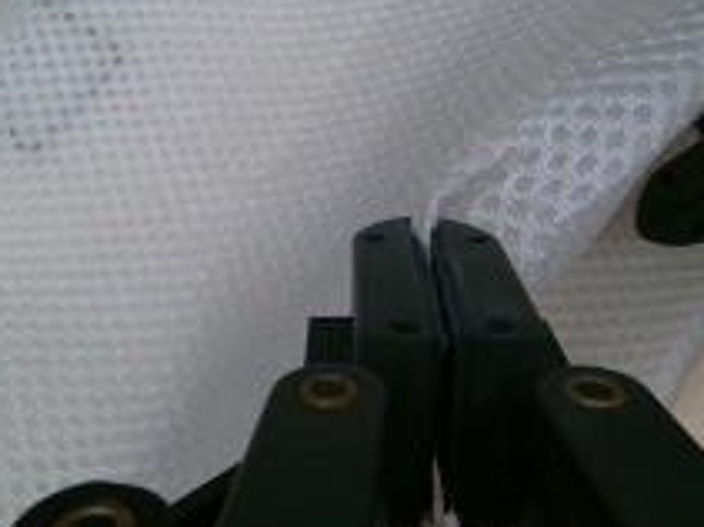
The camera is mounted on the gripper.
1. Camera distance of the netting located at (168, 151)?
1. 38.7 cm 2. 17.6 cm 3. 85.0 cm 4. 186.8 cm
2.
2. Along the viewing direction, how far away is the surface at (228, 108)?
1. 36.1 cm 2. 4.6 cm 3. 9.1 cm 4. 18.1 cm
4.
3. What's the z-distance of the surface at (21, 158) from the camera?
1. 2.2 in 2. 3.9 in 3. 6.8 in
3.
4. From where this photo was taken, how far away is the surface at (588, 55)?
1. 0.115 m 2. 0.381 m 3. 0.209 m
1.
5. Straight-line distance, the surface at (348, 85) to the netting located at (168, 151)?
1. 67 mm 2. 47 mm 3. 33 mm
2.
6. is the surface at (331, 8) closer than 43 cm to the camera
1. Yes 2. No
1.
